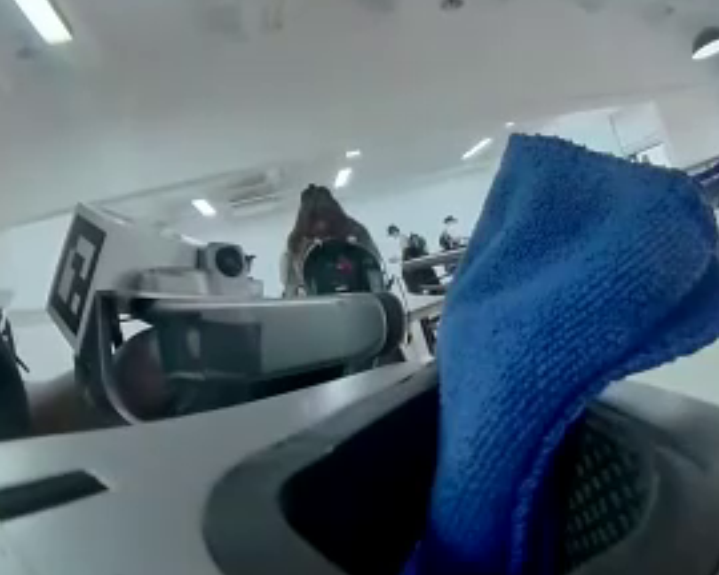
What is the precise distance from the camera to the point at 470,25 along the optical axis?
13.067 ft

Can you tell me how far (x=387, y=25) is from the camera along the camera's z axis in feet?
12.813

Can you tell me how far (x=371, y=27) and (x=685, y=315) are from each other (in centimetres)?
477.6

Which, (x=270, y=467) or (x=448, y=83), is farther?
(x=448, y=83)

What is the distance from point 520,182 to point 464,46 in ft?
16.468

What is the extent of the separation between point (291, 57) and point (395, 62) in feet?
3.831

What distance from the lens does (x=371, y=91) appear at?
419.1cm

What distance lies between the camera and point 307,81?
13.311 feet

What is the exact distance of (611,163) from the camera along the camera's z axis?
0.078m

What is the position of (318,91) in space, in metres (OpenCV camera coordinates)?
(-0.535, -2.075, 4.115)

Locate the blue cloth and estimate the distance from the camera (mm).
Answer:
[560,323], 77 mm

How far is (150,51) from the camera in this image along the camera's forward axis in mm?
3701

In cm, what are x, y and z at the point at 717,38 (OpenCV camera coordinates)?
(401.2, -269.3, 274.9)

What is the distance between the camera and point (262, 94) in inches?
158.96

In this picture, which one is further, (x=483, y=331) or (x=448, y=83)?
(x=448, y=83)

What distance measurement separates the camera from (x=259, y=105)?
407.1 centimetres

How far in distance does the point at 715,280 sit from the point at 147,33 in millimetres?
4712
